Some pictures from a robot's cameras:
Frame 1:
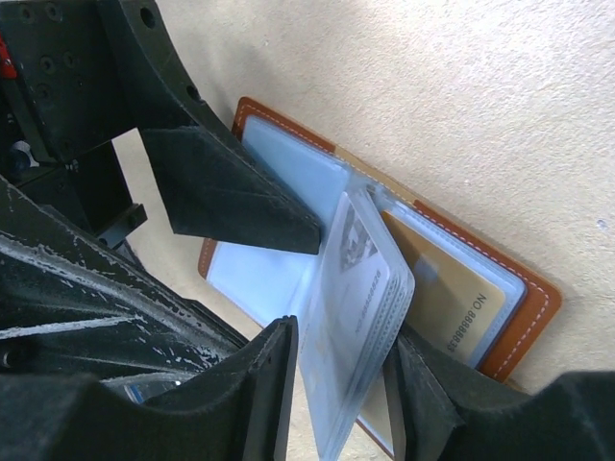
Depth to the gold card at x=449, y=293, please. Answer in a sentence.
The distance between the lens and the gold card at x=449, y=293 is 0.146 m.

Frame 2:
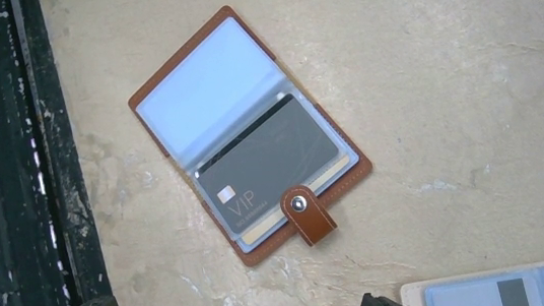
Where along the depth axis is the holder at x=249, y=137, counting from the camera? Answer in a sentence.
In camera coordinates, the holder at x=249, y=137 has a depth of 0.296 m.

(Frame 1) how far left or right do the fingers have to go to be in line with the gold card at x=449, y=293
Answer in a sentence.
I need to move sideways to line up with the gold card at x=449, y=293, and the move is 0.038 m right.

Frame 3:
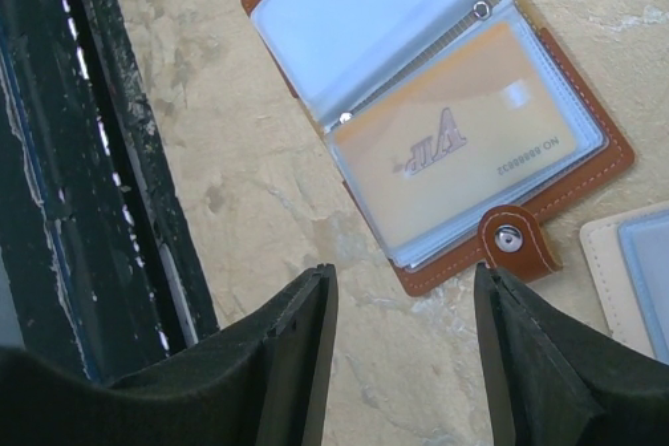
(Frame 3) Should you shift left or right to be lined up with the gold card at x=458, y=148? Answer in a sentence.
With respect to the fingers, the gold card at x=458, y=148 is located on the right.

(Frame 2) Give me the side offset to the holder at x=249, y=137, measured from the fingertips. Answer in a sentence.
I need to move sideways to line up with the holder at x=249, y=137, and the move is 0.005 m right.

